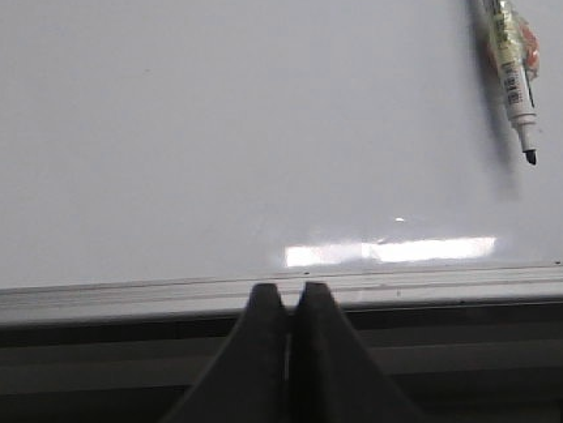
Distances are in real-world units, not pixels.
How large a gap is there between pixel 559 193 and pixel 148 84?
0.239 meters

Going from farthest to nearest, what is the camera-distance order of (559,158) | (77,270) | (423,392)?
(423,392)
(559,158)
(77,270)

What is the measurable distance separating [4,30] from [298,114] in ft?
0.564

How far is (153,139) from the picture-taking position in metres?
0.354

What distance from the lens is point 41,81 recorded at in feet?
1.165

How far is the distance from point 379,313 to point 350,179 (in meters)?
0.073

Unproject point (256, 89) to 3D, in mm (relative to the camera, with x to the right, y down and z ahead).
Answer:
(-14, -69, 361)

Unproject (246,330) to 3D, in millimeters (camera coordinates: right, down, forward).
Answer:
(-5, 17, 95)

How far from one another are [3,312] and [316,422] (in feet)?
0.962

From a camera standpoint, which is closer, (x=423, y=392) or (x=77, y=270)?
(x=77, y=270)

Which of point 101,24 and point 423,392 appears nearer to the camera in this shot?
point 101,24

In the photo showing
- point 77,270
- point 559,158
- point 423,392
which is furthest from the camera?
point 423,392

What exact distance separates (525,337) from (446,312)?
5.6cm

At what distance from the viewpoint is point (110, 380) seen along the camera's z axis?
1.219 ft

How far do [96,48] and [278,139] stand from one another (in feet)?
0.379

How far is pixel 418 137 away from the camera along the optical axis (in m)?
0.362

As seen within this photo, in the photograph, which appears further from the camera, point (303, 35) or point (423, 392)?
point (423, 392)

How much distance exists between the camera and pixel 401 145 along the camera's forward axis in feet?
1.183

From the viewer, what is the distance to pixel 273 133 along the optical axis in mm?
358

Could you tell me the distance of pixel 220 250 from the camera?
0.347 metres

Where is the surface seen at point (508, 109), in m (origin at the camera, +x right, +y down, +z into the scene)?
(0.125, -0.056, 0.349)

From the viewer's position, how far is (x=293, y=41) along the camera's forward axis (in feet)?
1.204

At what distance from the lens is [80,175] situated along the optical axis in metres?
0.348
